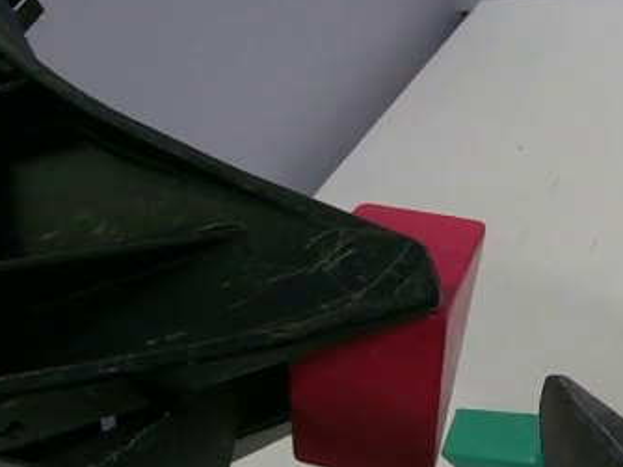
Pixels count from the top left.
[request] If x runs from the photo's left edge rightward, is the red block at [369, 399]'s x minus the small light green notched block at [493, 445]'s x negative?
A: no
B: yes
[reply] B
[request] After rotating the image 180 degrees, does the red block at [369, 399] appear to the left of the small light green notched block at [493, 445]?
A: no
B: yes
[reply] A
